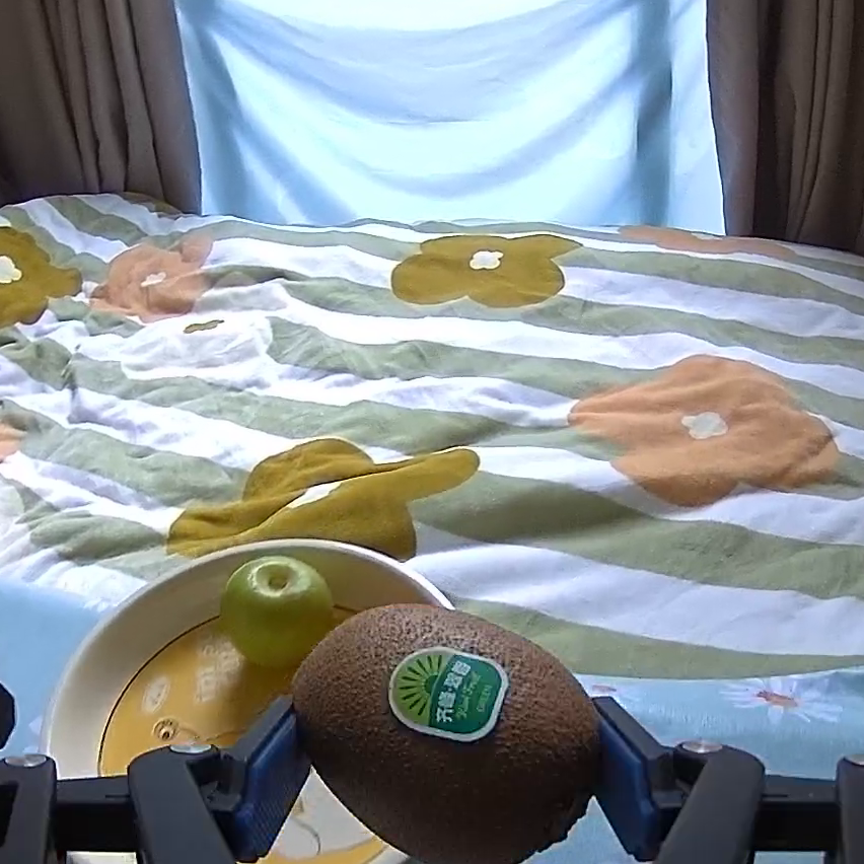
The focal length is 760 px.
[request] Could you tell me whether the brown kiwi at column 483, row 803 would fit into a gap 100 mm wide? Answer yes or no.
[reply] yes
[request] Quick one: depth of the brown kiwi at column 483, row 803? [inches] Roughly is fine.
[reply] 4 in
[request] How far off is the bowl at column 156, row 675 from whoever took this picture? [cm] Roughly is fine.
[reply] 36 cm
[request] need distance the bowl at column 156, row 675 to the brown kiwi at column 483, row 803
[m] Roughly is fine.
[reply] 0.29 m
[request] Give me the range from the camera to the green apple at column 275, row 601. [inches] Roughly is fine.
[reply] 13 in
